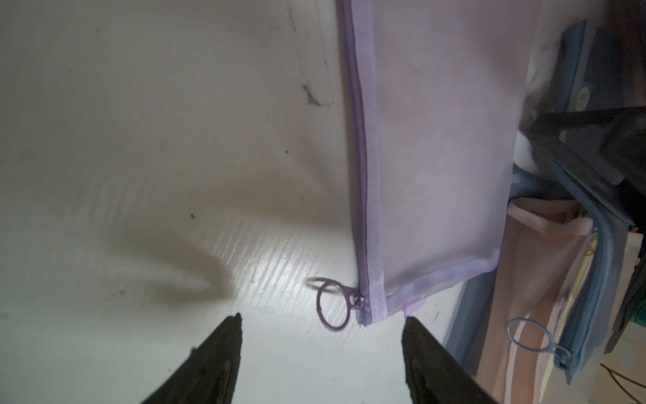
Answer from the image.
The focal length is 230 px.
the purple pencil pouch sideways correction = Right by 5.8 cm.
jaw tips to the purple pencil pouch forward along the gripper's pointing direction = 6.9 cm.
